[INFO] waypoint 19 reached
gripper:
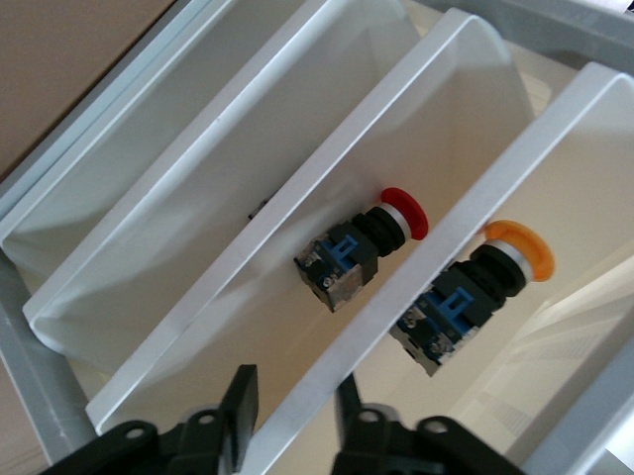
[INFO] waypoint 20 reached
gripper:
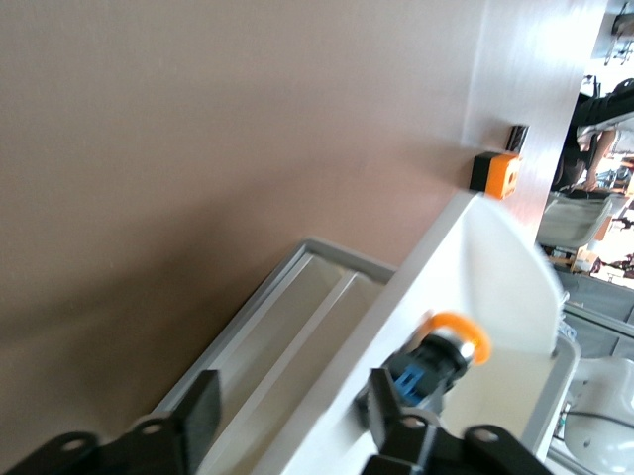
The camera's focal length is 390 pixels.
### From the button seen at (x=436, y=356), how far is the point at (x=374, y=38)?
~0.361 m

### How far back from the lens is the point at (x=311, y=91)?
~0.397 m

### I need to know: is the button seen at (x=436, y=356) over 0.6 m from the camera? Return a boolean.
false

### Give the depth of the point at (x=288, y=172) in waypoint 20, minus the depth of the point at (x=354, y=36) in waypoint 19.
0.187 m

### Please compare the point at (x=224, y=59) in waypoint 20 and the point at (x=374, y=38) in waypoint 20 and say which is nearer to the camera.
the point at (x=224, y=59) in waypoint 20

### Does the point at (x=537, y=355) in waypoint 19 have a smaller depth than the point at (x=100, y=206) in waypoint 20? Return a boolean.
true

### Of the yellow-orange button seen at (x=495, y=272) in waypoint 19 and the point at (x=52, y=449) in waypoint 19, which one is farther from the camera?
the yellow-orange button seen at (x=495, y=272) in waypoint 19

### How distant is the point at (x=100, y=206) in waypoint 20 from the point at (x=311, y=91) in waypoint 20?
~0.231 m

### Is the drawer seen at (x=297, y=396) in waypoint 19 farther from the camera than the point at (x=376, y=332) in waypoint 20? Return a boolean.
false

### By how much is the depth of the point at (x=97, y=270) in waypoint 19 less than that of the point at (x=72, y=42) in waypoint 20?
0.040 m

